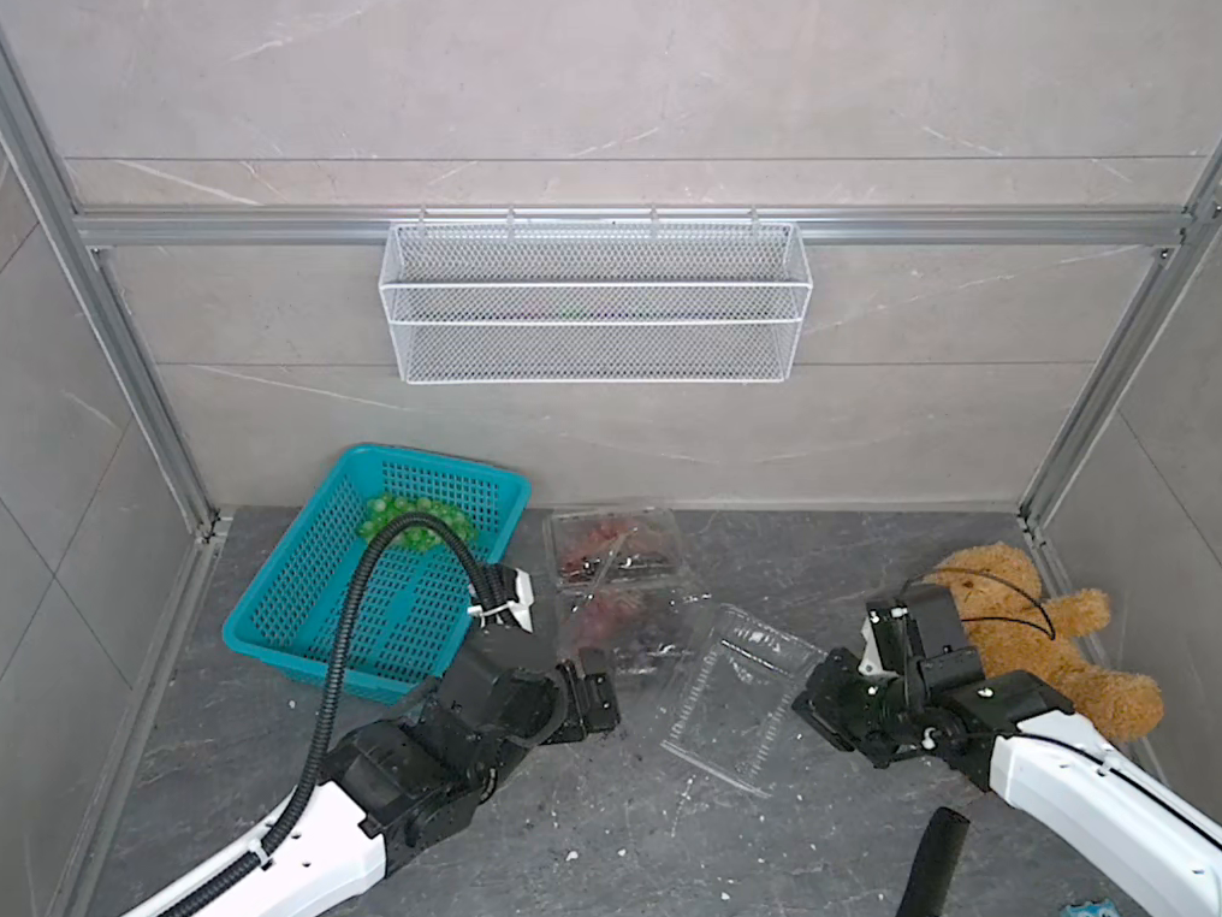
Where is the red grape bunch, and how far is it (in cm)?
(622, 554), 108.4 cm
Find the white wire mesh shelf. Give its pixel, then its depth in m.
(652, 279), 0.938 m
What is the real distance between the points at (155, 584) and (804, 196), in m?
0.948
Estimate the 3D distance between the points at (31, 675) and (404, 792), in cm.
55.1
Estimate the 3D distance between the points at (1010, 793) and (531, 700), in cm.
32.5
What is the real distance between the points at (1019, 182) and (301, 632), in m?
0.957
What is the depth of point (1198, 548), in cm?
96.9
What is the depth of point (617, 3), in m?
0.785
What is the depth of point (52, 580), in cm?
93.4
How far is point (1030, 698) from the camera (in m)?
0.605
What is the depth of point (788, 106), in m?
0.850
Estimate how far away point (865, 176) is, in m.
0.905
